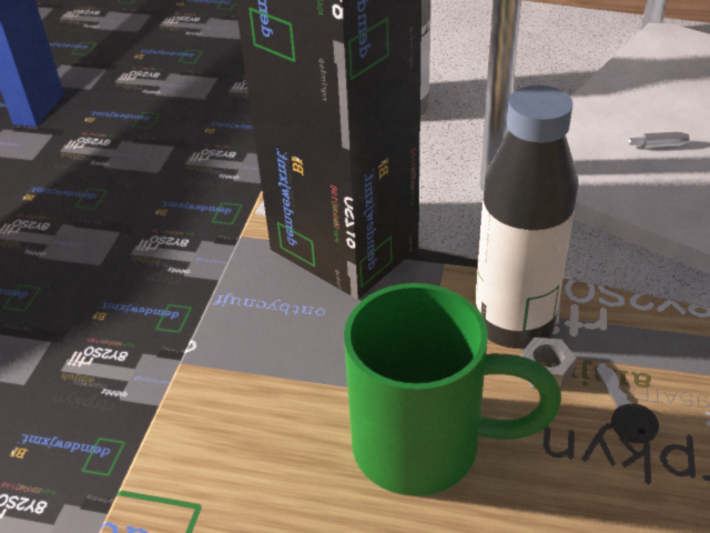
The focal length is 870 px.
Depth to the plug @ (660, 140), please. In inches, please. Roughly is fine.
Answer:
Roughly 24 inches.
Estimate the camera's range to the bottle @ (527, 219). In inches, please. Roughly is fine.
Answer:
Roughly 17 inches from the viewpoint.
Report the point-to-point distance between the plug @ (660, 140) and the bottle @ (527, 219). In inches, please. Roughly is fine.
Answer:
About 9 inches.
